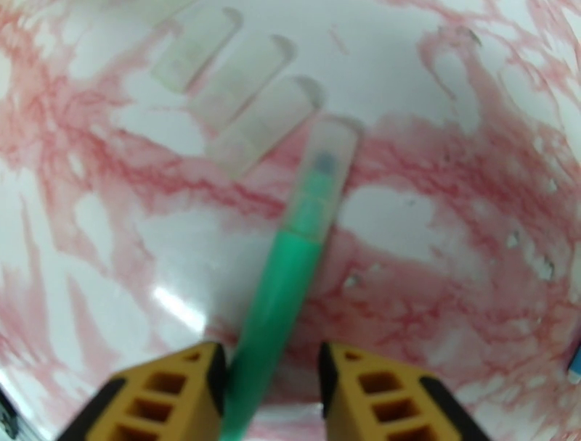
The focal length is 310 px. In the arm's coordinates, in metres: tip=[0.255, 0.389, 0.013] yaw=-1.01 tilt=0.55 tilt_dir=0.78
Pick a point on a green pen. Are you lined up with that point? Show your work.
Green pen: at (272, 312)
Where the gripper would land: (281, 359)
Offset right in the image ≈ -0.003 m
Offset up in the image ≈ 0.018 m
Image right, in the arm's axes = (cos(yaw), sin(yaw)) = (cos(-1.01), sin(-1.01)) = (0.532, -0.847)
Image up, in the arm's axes = (-sin(yaw), cos(yaw)) = (0.847, 0.532)
Move = offset right × image right + offset up × image up = -0.003 × (0.532, -0.847) + 0.018 × (0.847, 0.532) = (0.014, 0.012) m
Target = tip + move = (0.255, 0.389) + (0.014, 0.012) = (0.269, 0.401) m
Distance to move = √(0.014² + 0.012²) = 0.018 m
Lined up (within 0.02 m)? 0.018 < 0.02, so yes
